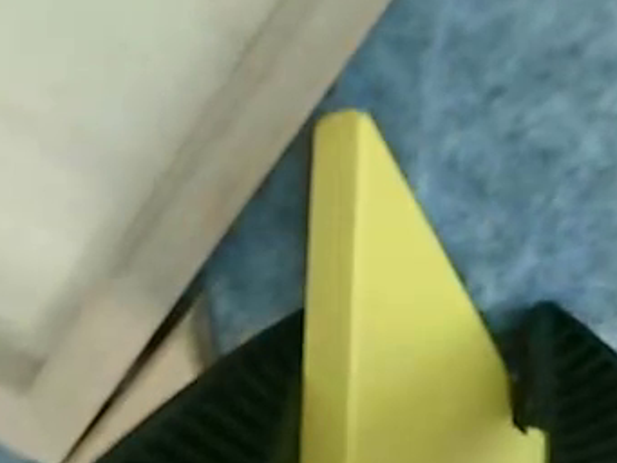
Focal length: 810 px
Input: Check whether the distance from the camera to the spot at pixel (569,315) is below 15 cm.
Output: Yes.
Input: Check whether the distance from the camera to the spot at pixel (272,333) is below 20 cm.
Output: Yes.
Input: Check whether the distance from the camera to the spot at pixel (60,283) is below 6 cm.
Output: No.
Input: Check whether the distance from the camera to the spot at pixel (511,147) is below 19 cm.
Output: Yes.
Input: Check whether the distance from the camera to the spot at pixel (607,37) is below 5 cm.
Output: No.
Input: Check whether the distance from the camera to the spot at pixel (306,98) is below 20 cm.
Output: Yes.
